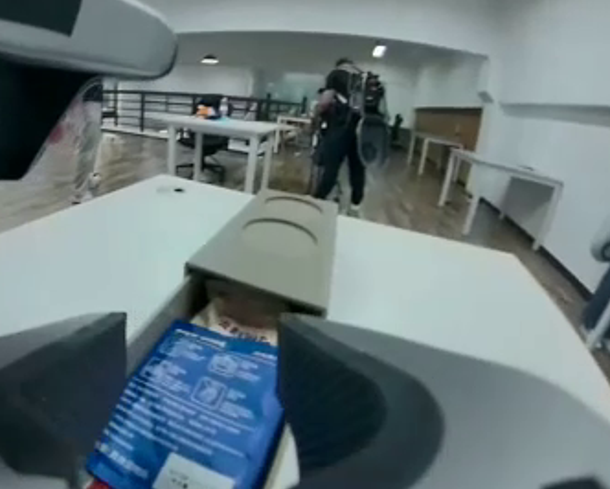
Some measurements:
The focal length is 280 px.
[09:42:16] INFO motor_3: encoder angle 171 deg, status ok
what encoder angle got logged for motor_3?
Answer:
171 degrees
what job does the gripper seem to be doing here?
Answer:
it looks like it's putting a packet into a box or taking it out.
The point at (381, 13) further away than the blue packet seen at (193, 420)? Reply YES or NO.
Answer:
YES
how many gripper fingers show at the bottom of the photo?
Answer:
two
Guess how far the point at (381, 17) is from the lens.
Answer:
3.37 meters
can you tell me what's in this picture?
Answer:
a gripper is over a white table with a blue packet in a grey-beige box, and there are more white tables and people in the big room behind.
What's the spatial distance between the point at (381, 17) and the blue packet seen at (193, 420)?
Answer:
4.78 meters
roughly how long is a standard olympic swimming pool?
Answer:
50 metres
